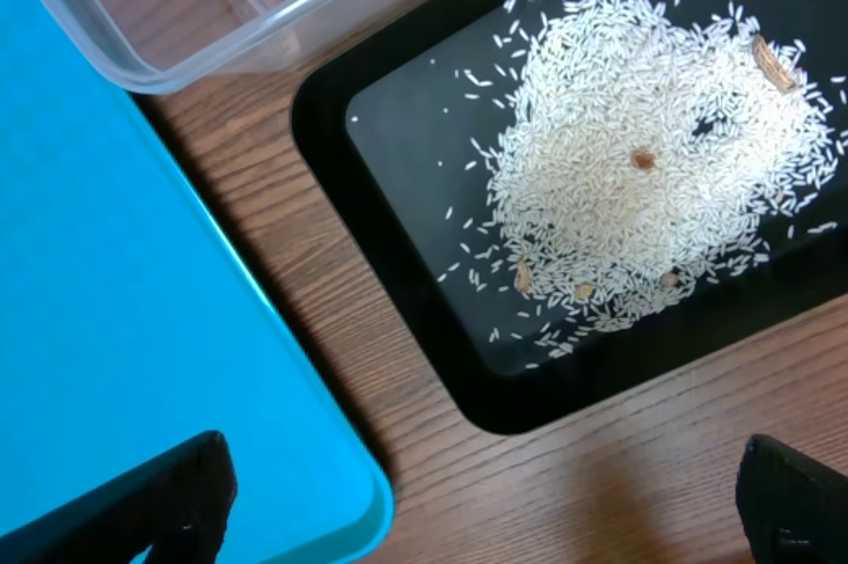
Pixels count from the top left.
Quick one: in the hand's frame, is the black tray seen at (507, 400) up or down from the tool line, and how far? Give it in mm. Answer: The up/down offset of the black tray seen at (507, 400) from the tool axis, in gripper coordinates, is 112 millimeters down.
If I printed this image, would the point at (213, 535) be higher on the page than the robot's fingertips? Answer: No.
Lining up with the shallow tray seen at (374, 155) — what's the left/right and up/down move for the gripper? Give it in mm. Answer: Correction is 55 millimeters to the left and 14 millimeters up.
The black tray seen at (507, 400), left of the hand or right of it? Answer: Right.
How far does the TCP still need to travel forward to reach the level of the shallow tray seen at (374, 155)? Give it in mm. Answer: Around 188 millimeters to go.
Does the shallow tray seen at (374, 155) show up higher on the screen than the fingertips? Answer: Yes.
